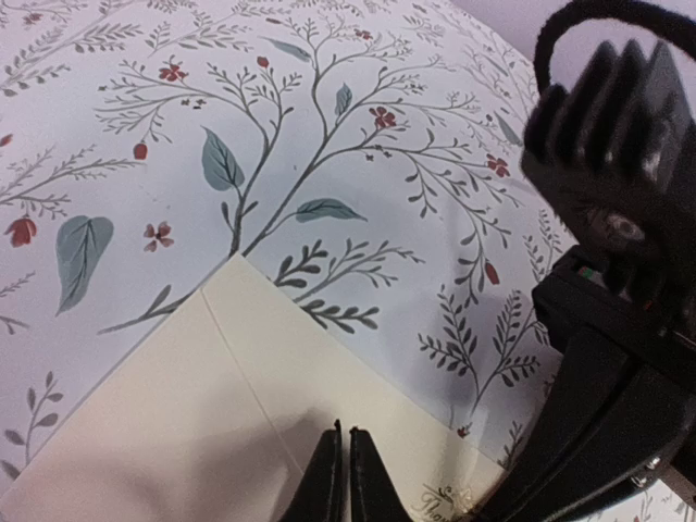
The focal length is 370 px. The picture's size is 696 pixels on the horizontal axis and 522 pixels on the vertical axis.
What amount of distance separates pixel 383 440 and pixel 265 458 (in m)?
0.036

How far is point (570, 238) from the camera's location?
0.648ft

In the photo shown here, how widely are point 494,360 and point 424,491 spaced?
58 mm

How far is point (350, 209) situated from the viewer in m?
0.142

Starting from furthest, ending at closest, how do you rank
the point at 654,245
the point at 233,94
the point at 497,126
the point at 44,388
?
the point at 497,126 > the point at 233,94 > the point at 44,388 > the point at 654,245

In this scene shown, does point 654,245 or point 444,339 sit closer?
point 654,245

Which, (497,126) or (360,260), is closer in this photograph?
(360,260)

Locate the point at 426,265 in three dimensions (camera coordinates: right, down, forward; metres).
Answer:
(0.032, 0.004, 0.143)

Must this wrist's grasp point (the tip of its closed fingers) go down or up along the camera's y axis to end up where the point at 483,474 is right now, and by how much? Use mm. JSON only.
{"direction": "down", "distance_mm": 26}

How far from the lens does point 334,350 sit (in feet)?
0.371

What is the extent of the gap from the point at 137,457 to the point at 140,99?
5.27 inches

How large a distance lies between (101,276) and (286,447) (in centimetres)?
7.4

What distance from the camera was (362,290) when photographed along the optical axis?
12.7cm

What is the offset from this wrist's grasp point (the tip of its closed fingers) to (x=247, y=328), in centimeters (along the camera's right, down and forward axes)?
(-2.9, -3.0, 1.3)

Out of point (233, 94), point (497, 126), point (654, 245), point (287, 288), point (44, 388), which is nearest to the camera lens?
point (654, 245)

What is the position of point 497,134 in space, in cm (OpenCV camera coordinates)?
(10.0, -8.0, 22.1)

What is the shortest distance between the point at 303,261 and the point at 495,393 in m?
0.087

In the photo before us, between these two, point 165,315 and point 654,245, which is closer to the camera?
point 654,245

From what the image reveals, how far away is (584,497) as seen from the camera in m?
0.067

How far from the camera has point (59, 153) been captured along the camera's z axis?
10.6 cm

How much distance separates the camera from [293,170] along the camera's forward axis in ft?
0.463

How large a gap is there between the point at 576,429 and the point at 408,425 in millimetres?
53

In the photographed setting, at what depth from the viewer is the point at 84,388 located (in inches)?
3.13

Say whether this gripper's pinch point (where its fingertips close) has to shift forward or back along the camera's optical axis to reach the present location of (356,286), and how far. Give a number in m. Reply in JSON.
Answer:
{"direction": "forward", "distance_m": 0.033}

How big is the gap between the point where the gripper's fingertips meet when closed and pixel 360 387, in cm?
2.0

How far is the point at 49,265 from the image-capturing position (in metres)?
0.089

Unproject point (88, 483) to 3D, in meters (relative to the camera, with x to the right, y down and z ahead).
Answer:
(-0.067, 0.059, 0.068)
